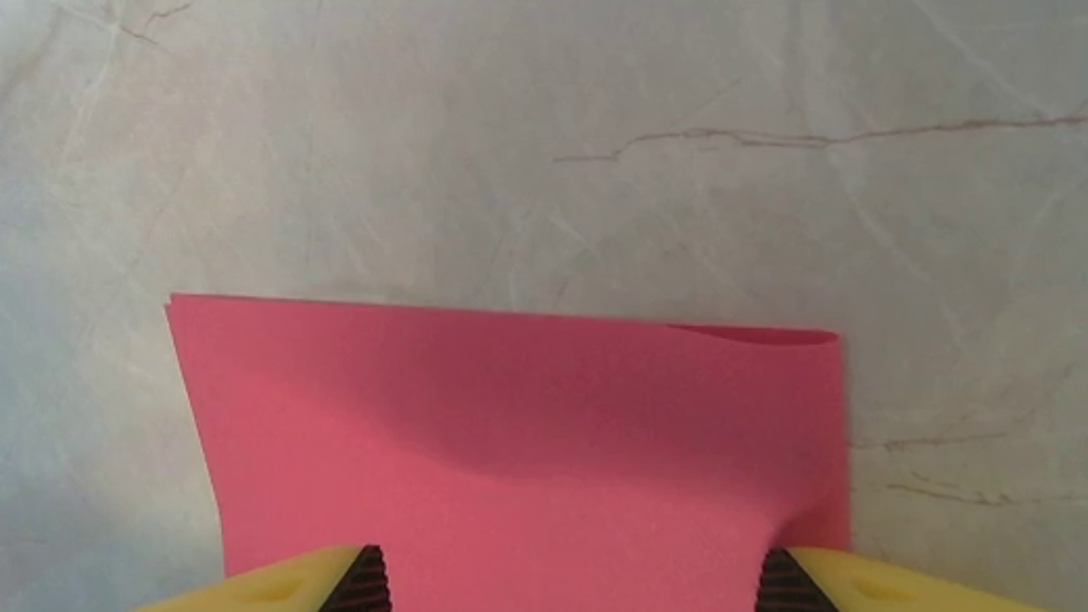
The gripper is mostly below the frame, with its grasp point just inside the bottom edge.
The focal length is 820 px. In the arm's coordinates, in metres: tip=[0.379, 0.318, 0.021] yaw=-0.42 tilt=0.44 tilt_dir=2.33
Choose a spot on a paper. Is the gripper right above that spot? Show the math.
Paper: at (535, 441)
Going straight down, the gripper lands at: (603, 546)
Gap right in the picture ≈ -0.009 m
Gap up in the picture ≈ 0.013 m
Picture right, in the arm's axes = (cos(yaw), sin(yaw)) = (cos(-0.42), sin(-0.42)) = (0.913, -0.408)
Picture up, in the arm's axes = (-sin(yaw), cos(yaw)) = (0.408, 0.913)
Move = gap right × picture right + gap up × picture up = -0.009 × (0.913, -0.408) + 0.013 × (0.408, 0.913) = (-0.003, 0.016) m
Target = tip + move = (0.379, 0.318) + (-0.003, 0.016) = (0.376, 0.334) m
Distance to move = √((-0.003)² + 0.016²) = 0.016 m
Lined up (within 0.02 m)? 0.016 < 0.02, so yes
